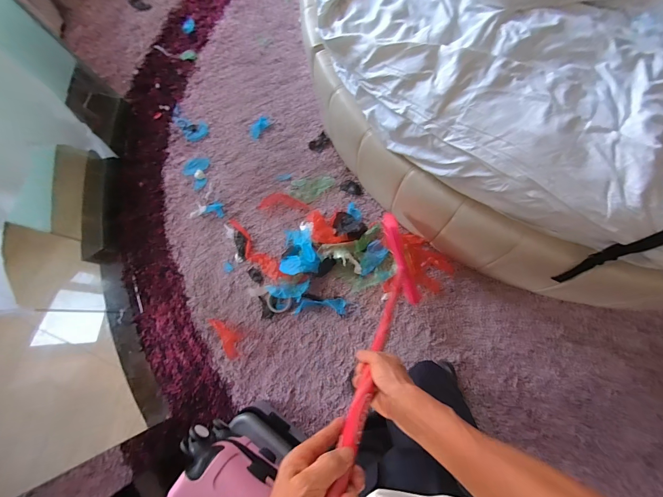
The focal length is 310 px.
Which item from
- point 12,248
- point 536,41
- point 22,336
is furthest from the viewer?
point 22,336

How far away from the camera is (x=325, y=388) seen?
44.15 inches

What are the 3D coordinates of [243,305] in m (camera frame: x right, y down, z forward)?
(-0.344, 0.222, 1.213)

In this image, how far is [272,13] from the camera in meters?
1.476

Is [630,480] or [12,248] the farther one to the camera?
[12,248]

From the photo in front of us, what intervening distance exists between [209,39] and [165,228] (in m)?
0.941

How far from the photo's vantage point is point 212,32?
1.480 metres

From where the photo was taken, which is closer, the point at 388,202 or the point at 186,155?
the point at 388,202

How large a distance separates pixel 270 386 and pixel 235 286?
0.400 m

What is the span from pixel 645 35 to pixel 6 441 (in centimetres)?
238.2

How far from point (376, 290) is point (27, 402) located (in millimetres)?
1456

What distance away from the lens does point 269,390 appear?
1.136 metres

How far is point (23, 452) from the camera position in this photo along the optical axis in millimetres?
1179

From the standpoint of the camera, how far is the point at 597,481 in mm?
1001

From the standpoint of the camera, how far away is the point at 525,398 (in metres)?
1.068

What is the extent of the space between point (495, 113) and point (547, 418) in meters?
1.012

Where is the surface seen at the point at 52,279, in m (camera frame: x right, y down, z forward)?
(-1.205, 0.132, 1.340)

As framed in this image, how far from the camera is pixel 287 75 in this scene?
1.415m

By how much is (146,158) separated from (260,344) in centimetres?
92.7

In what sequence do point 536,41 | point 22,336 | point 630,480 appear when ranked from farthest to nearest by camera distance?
1. point 22,336
2. point 630,480
3. point 536,41

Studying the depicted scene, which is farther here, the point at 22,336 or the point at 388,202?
the point at 22,336

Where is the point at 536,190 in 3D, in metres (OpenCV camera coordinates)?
(0.477, -0.136, 0.722)

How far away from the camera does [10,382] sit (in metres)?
1.250
